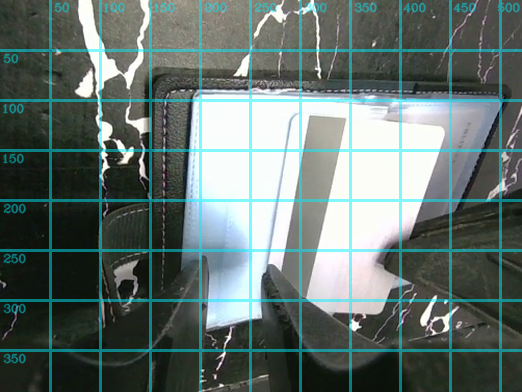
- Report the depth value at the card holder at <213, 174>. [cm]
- Approximately 13.5 cm.
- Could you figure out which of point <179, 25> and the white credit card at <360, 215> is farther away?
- The white credit card at <360, 215>.
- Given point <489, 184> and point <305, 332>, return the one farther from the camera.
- Point <489, 184>.
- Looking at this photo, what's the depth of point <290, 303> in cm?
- Approximately 10.1 cm.
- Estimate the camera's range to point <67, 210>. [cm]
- Approximately 12.1 cm.
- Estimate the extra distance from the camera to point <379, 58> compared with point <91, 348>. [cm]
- Approximately 8.6 cm.
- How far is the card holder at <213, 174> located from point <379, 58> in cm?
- Approximately 7.6 cm.
